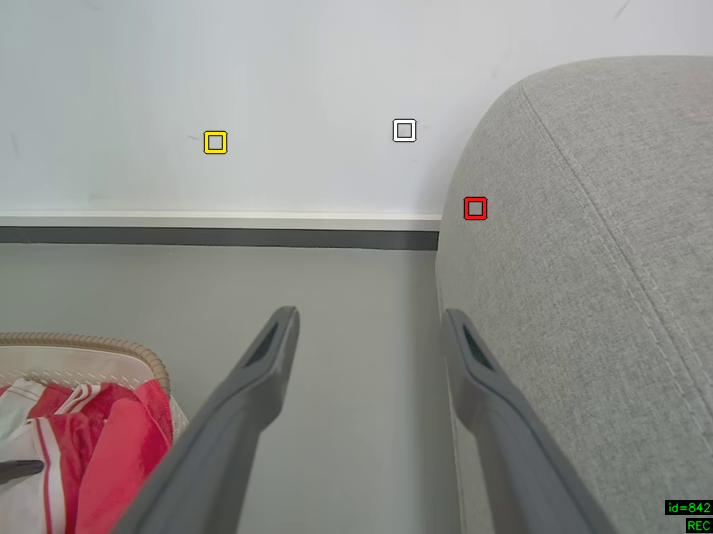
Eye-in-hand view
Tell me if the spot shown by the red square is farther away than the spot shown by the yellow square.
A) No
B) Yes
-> A
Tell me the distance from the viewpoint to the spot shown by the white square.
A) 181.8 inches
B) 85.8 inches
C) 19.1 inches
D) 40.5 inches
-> C
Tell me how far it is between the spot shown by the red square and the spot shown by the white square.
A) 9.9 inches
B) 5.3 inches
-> A
